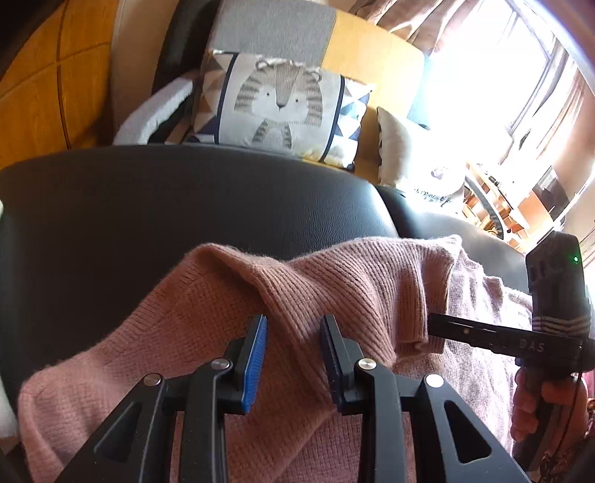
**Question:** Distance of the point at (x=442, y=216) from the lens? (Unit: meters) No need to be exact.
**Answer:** Roughly 0.36m from the viewpoint.

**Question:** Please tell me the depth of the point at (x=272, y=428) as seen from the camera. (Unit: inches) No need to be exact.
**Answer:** It's about 4in away.

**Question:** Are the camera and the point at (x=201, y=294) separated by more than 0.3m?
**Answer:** no

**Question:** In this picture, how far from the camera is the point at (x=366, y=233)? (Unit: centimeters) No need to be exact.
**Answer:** Somewhere near 26cm.

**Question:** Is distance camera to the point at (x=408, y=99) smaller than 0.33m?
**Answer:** no

